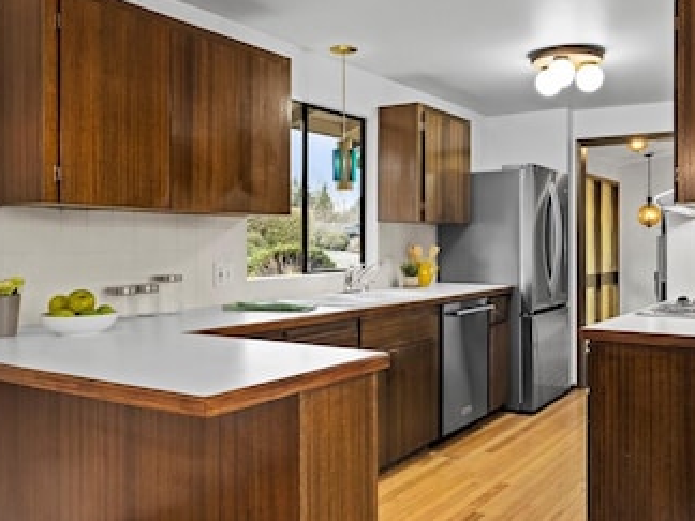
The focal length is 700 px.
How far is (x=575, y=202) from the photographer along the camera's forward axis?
18.5 feet

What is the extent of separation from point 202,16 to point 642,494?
113 inches

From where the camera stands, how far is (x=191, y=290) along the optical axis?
3445 mm

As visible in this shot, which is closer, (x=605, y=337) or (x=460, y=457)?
(x=605, y=337)

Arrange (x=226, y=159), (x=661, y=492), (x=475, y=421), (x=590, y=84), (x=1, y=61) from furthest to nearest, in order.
(x=475, y=421) → (x=590, y=84) → (x=226, y=159) → (x=1, y=61) → (x=661, y=492)

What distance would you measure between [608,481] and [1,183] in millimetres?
2421

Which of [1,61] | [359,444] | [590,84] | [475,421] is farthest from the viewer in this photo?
[475,421]

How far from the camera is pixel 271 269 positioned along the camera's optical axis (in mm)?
4055

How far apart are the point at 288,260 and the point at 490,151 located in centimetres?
259

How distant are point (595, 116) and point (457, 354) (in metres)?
2.51

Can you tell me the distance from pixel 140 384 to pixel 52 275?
56.8 inches

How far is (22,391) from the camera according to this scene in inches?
96.3

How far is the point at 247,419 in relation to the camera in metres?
1.76

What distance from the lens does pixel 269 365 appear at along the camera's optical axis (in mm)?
1790

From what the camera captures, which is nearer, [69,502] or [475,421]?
[69,502]

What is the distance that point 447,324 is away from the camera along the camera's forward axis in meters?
4.25

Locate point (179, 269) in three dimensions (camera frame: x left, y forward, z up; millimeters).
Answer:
(775, 3386, -43)

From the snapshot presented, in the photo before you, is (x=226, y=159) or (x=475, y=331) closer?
(x=226, y=159)

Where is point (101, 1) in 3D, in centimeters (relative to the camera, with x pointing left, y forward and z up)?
(87, 265, 93)

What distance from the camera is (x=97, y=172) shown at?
2.64m

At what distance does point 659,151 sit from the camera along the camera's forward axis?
313 inches

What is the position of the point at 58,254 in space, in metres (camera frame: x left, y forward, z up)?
(1.12, 2.89, 0.02)

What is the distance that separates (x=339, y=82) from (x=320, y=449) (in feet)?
10.2
